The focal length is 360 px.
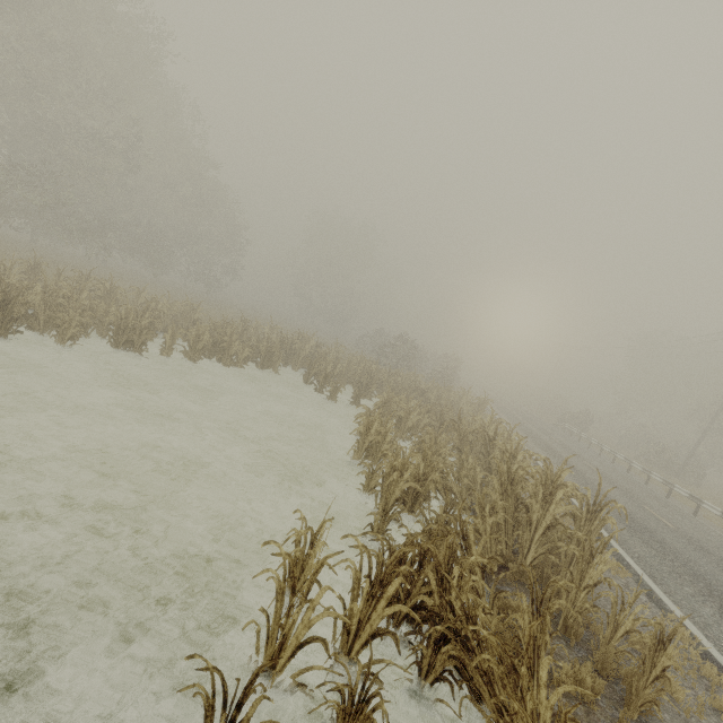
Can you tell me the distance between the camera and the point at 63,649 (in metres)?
3.53

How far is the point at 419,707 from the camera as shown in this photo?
389 centimetres

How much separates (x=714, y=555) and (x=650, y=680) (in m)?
9.97

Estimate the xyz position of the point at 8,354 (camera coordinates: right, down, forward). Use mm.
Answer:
(-9232, -192, 9453)

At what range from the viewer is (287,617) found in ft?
11.2

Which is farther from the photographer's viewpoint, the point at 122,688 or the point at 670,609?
the point at 670,609

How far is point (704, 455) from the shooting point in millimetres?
30531

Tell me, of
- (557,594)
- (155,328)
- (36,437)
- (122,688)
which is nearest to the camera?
(122,688)

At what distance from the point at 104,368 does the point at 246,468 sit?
243 inches

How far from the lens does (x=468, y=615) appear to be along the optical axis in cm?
364

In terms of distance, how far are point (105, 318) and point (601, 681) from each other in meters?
14.0

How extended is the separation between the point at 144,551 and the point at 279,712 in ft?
8.87

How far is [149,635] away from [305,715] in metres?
1.86

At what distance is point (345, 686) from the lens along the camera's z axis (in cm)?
299

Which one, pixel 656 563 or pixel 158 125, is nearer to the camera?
pixel 656 563

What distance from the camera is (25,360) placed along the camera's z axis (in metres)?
9.48

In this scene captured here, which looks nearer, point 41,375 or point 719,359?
point 41,375

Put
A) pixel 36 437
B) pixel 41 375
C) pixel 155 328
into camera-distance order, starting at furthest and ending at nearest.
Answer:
pixel 155 328 > pixel 41 375 > pixel 36 437

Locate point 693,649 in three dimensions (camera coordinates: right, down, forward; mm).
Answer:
(5217, 4523, 5688)

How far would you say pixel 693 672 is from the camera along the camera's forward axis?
17.0 feet

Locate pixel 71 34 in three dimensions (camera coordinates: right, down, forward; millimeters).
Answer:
(-15493, -17486, 19328)

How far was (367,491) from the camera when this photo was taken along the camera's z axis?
7.87 meters
